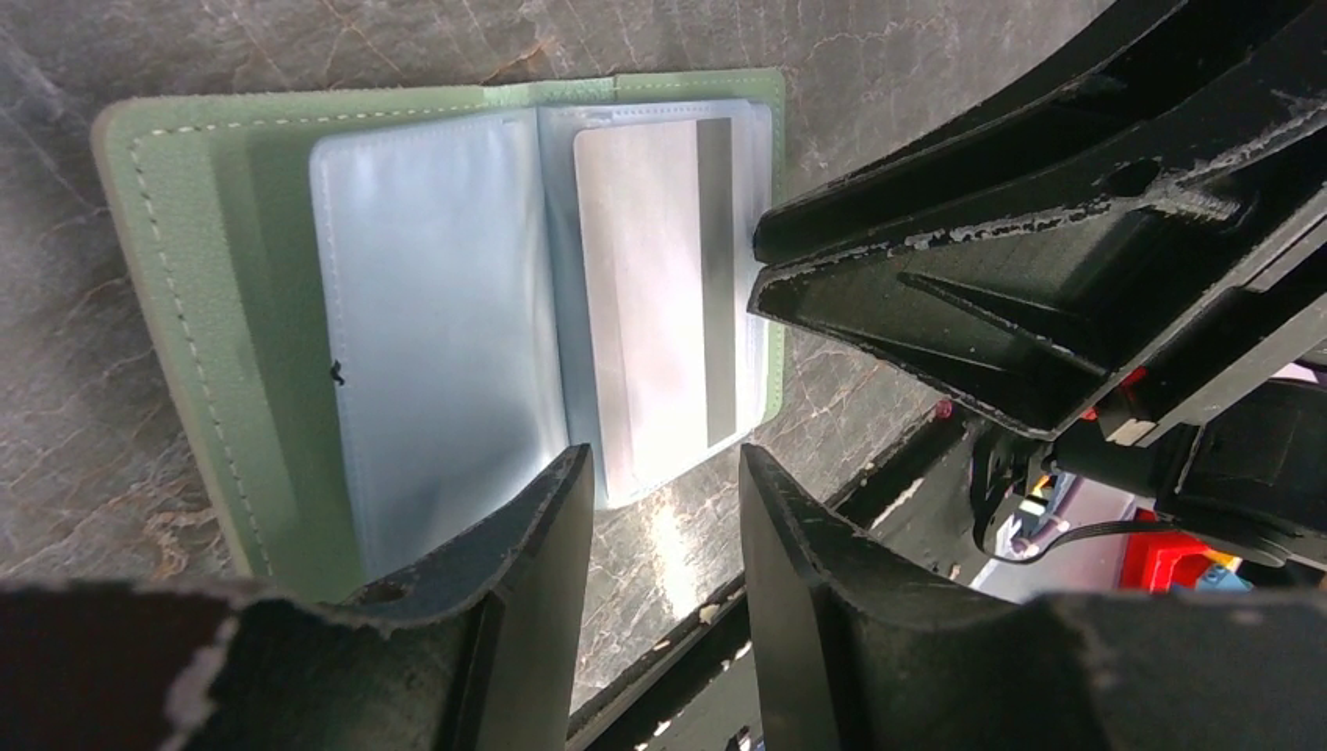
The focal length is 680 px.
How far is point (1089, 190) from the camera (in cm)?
12.5
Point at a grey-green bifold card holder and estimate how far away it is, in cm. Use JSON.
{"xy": [371, 243], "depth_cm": 11.2}
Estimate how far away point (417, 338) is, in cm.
11.9
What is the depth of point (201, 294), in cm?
10.6
